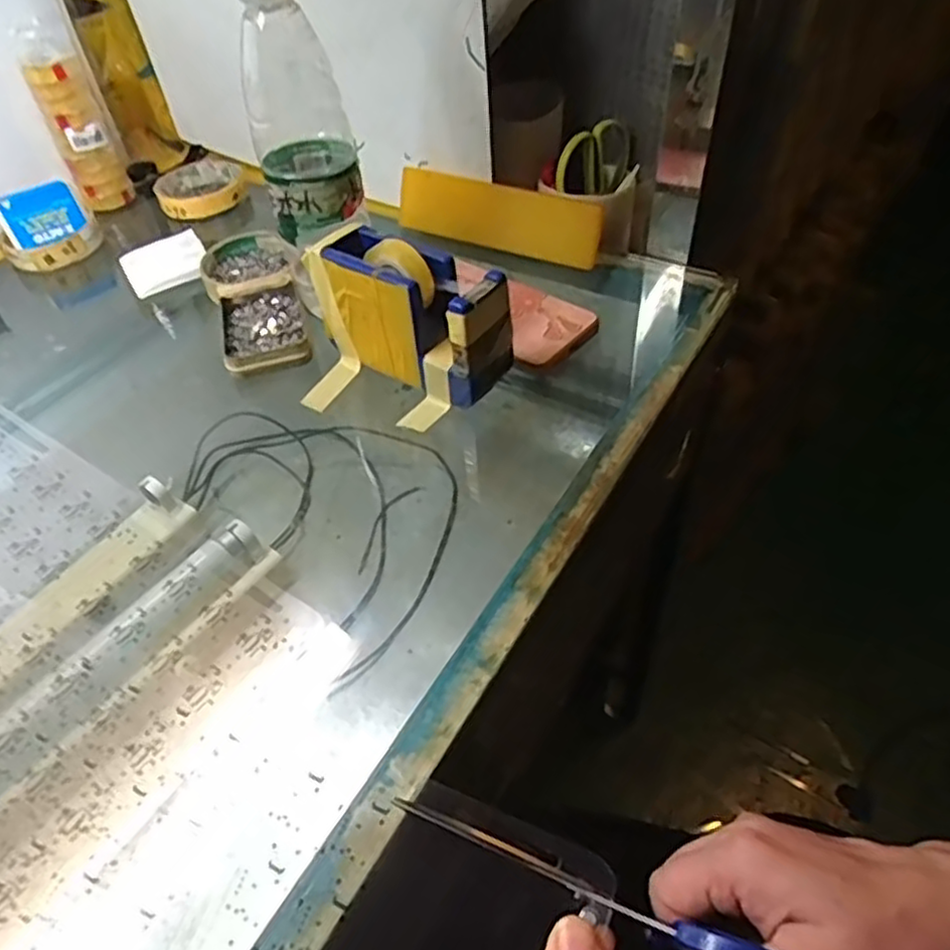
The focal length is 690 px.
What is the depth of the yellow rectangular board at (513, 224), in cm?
58.4
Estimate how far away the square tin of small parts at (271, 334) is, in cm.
51.8
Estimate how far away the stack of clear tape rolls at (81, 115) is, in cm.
66.0
